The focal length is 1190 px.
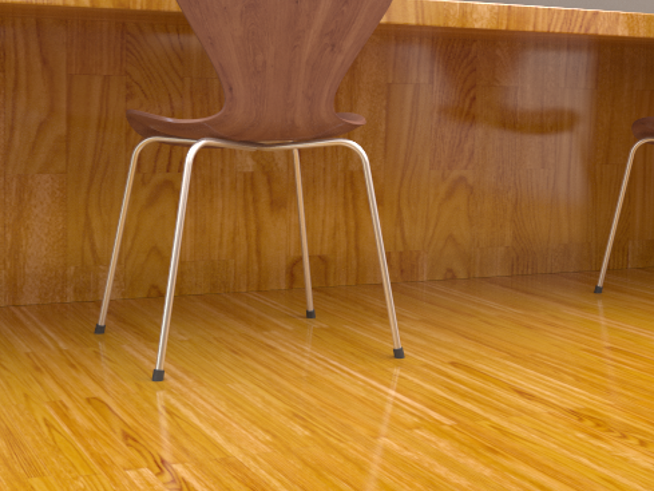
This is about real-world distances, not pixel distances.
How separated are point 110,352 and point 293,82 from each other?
1.77 ft

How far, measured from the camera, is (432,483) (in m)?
1.35

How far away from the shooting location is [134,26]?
238 centimetres

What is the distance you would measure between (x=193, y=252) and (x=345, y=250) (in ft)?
1.16

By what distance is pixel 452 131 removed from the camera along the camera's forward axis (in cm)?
272

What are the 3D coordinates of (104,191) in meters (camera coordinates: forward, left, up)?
(2.40, 0.44, 0.11)

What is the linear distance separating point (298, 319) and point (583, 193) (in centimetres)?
96

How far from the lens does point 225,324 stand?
221 centimetres

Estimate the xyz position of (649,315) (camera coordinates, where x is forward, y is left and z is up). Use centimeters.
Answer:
(237, -65, -14)

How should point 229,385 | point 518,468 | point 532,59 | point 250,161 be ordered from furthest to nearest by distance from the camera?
point 532,59
point 250,161
point 229,385
point 518,468

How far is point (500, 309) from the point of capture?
7.88 feet

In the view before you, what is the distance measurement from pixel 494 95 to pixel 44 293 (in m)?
1.11

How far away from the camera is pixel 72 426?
1.56 metres

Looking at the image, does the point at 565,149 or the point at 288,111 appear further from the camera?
the point at 565,149

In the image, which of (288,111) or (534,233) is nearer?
(288,111)

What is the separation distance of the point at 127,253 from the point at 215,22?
0.79 meters

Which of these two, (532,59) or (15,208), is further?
(532,59)

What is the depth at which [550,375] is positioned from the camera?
1.86 metres

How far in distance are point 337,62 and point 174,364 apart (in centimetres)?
54

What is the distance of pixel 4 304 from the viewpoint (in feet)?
7.72

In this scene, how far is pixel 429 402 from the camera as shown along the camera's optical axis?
1.69m

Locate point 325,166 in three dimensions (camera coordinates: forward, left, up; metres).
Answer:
(2.60, 0.00, 0.17)

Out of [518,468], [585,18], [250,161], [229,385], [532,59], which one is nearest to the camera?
[518,468]
